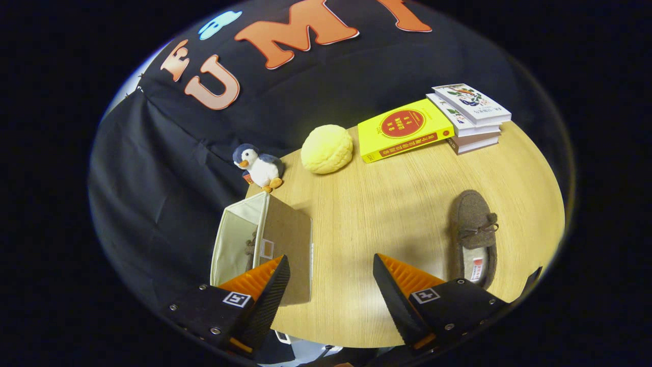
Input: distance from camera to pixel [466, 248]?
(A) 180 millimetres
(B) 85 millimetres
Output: A
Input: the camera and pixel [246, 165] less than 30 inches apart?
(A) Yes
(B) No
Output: A
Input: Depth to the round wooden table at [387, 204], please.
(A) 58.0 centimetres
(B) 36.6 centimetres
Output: B
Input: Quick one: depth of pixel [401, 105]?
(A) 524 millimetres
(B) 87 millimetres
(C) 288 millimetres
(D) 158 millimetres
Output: A
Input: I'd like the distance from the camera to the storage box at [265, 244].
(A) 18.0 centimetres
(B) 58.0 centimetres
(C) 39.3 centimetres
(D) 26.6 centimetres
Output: D
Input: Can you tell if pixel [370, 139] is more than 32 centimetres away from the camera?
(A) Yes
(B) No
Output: A
